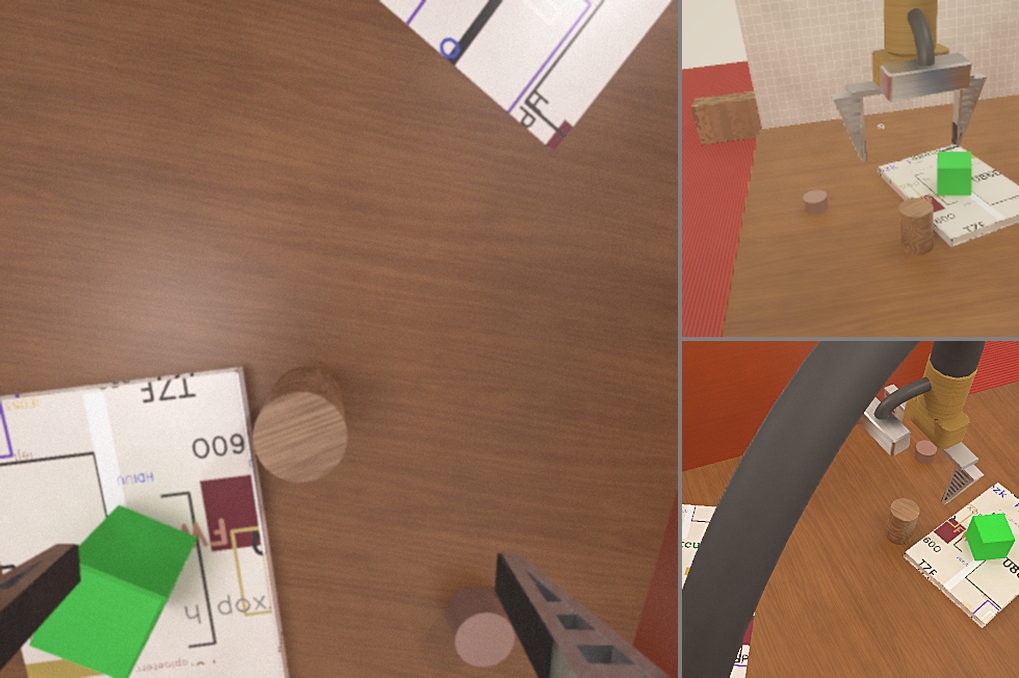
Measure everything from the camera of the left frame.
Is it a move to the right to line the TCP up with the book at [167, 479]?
No.
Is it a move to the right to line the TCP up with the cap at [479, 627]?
Yes.
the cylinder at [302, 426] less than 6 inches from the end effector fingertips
Yes.
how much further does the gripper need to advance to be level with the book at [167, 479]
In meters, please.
0.100 meters.
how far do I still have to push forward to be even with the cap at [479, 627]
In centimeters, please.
10.1 centimeters.
